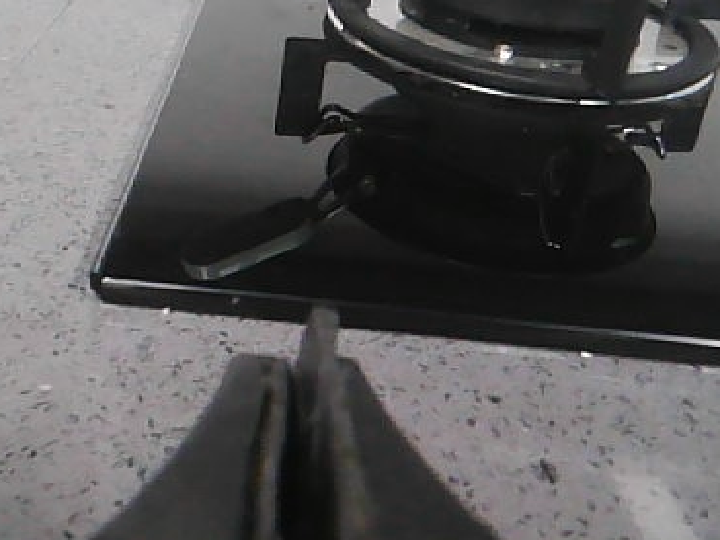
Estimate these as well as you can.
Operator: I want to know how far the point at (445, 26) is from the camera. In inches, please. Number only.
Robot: 16.0
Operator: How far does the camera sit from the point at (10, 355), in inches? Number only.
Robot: 8.5
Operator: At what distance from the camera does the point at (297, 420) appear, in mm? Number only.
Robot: 109
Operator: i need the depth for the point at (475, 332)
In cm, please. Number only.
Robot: 24.9
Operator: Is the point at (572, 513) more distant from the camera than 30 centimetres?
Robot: no
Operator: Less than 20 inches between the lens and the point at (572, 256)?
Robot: yes
